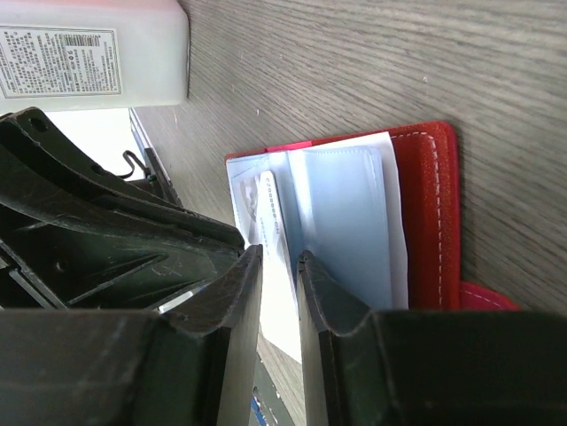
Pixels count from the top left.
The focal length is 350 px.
**For a robot that picked up the white bottle located at (73, 53), which way would it carry it to reach the red cover located at (423, 145), left or right in the frame? Format: JSON**
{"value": "right"}

**quick one: in the image, would the red cover located at (423, 145) go down or up to get to the white bottle located at (73, 53)? Format: JSON**
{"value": "up"}

**To be at the red cover located at (423, 145), must the white bottle located at (73, 53) go farther from the camera or closer to it? Format: JSON**
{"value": "closer"}

